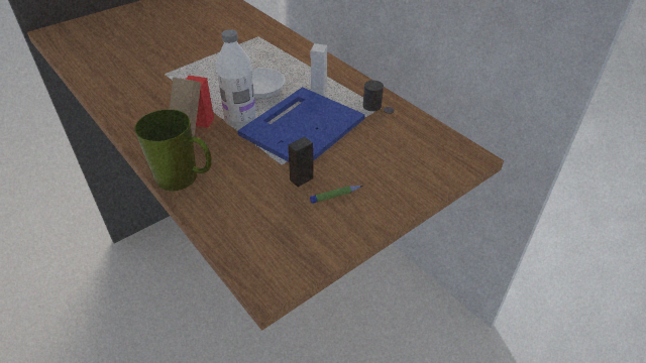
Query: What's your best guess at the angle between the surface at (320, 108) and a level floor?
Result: 0 deg
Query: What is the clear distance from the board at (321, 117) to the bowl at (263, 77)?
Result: 2.5 centimetres
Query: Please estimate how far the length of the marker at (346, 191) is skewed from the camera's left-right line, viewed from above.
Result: 22 deg
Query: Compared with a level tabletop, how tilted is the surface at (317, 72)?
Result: 90 deg
